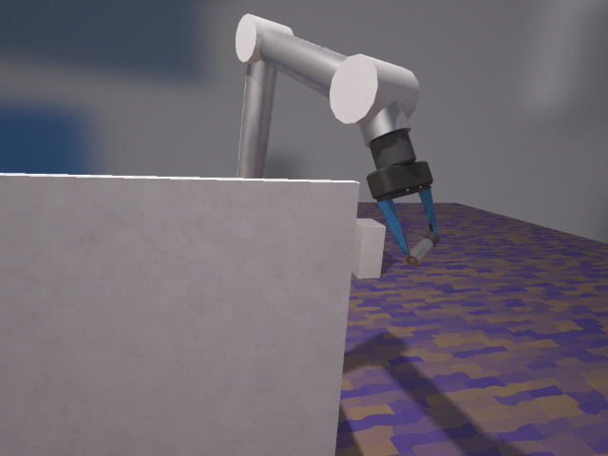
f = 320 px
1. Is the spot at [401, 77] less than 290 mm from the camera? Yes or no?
no
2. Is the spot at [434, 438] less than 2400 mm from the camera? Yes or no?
yes
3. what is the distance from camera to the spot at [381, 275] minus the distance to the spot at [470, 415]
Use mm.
around 1322 mm
